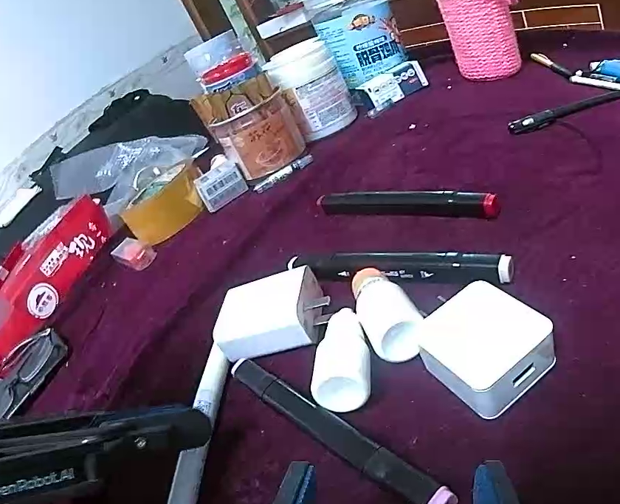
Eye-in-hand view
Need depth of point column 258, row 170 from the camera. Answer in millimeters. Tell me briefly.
The range from the camera to point column 258, row 170 is 482 mm.
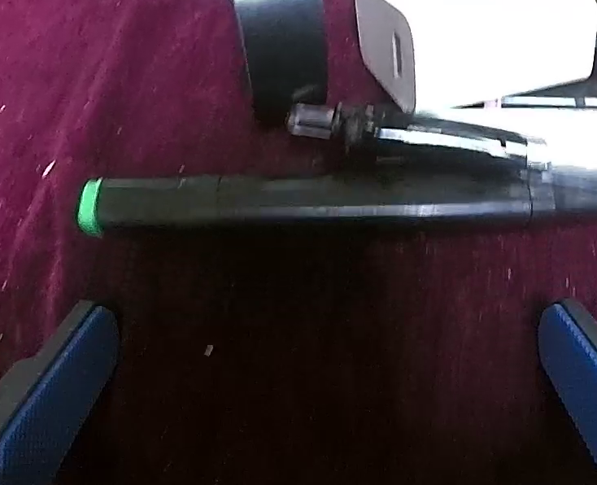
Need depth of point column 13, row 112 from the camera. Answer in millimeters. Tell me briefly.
The range from the camera to point column 13, row 112 is 144 mm.
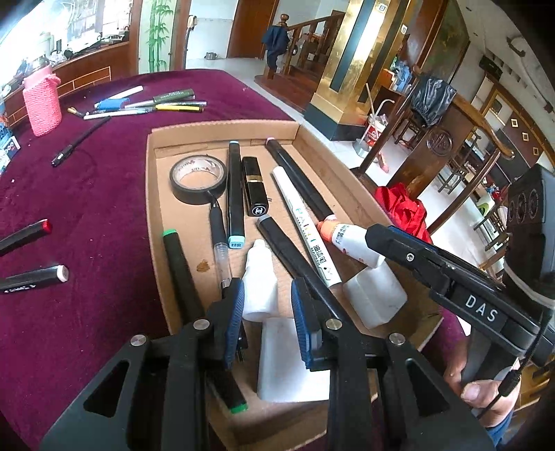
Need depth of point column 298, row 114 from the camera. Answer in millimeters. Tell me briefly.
The range from the camera to point column 298, row 114 is 2170 mm.
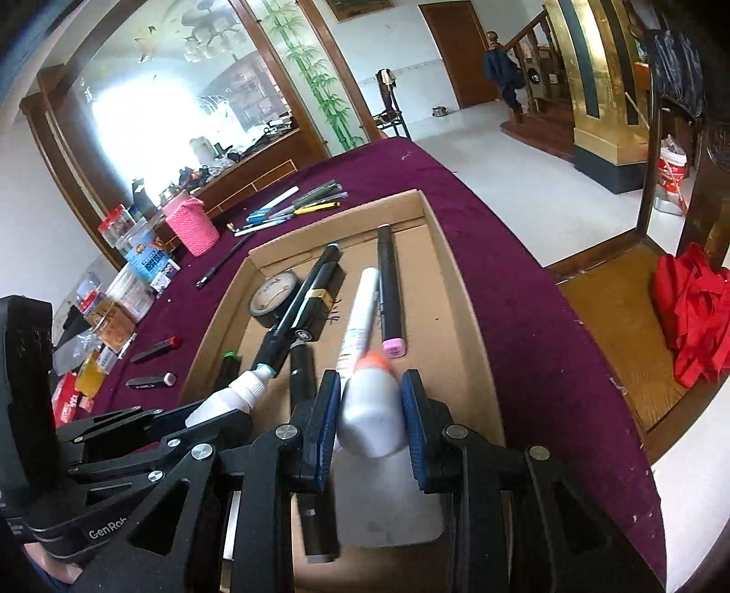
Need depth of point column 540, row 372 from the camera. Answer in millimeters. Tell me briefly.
The range from the camera to point column 540, row 372 is 128 mm.
